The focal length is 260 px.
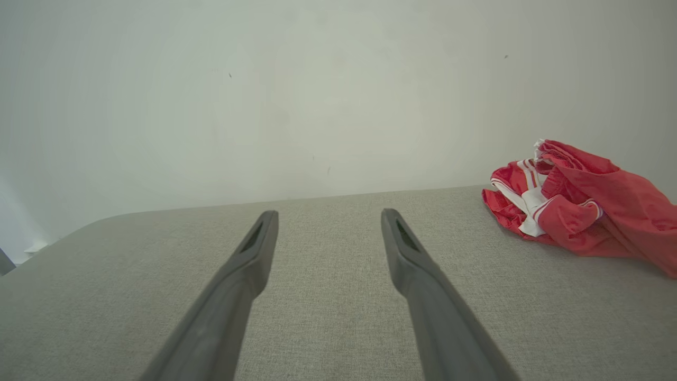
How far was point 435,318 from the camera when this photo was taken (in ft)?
0.227

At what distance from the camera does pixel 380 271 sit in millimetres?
292

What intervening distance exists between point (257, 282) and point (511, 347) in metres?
0.220

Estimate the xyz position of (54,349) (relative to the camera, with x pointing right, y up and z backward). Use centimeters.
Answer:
(-31.1, -15.2, -26.3)

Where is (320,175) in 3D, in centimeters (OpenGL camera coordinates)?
(-4.9, 8.8, -65.9)

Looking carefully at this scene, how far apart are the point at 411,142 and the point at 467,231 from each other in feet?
1.032

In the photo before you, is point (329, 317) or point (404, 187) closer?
point (329, 317)

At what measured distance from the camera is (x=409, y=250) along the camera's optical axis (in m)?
0.091

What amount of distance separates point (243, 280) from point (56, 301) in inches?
17.39

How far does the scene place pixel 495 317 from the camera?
227mm

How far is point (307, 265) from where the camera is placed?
0.316 m

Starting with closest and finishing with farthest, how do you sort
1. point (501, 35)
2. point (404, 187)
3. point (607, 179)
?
point (607, 179)
point (501, 35)
point (404, 187)

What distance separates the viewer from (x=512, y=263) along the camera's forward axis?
27.9 cm

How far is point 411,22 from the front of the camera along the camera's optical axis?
49.4 centimetres

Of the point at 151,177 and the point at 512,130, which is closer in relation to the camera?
the point at 512,130

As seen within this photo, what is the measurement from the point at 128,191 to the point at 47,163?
0.940 feet

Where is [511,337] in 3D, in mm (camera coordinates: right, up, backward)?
(142, -106, -211)

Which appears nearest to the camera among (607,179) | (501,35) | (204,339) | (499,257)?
(204,339)

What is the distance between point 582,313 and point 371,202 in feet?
0.973

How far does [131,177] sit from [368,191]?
67.9cm

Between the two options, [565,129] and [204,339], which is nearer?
[204,339]

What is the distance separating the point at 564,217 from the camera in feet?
0.833

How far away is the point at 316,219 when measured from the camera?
41.8 cm
